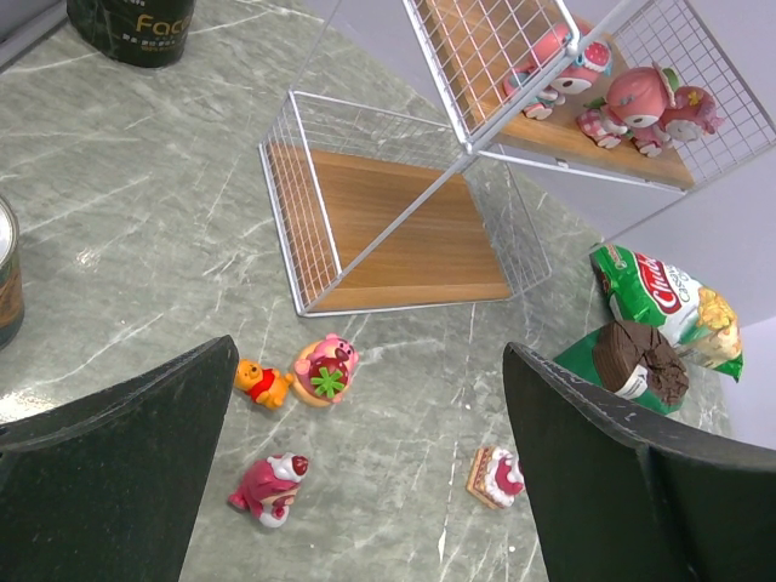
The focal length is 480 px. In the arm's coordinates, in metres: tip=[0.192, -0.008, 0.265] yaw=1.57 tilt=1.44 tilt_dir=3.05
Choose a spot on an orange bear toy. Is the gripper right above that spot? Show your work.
Orange bear toy: pixel (264, 384)
Spot straight below the gripper: (174, 470)
Error right in the picture: about 0.048 m
Error up in the picture: about 0.067 m
Picture right, in the arm's axes = (cos(yaw), sin(yaw)) = (cos(1.57), sin(1.57)) = (0.001, 1.000)
Picture up, in the arm's axes = (-sin(yaw), cos(yaw)) = (-1.000, 0.001)
Move = error right * picture right + error up * picture up = 0.048 * (0.001, 1.000) + 0.067 * (-1.000, 0.001) = (-0.067, 0.048) m
New position = tip + move = (0.192, -0.008) + (-0.067, 0.048) = (0.125, 0.040) m
Length of the move = sqrt((-0.067)^2 + 0.048^2) = 0.082 m
Lined up (within 0.02 m)? 0.082 >= 0.02, so no
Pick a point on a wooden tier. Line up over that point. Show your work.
Wooden tier: pixel (462, 61)
Spot straight below the gripper: (174, 470)
Error right in the picture: about 0.061 m
Error up in the picture: about 0.206 m
Picture right, in the arm's axes = (cos(yaw), sin(yaw)) = (cos(1.57), sin(1.57)) = (0.001, 1.000)
Picture up, in the arm's axes = (-sin(yaw), cos(yaw)) = (-1.000, 0.001)
Move = error right * picture right + error up * picture up = 0.061 * (0.001, 1.000) + 0.206 * (-1.000, 0.001) = (-0.206, 0.061) m
New position = tip + move = (0.192, -0.008) + (-0.206, 0.061) = (-0.014, 0.053) m
Length of the move = sqrt((-0.206)^2 + 0.061^2) = 0.215 m
Lined up already (within 0.02 m)? 0.215 >= 0.02, so no
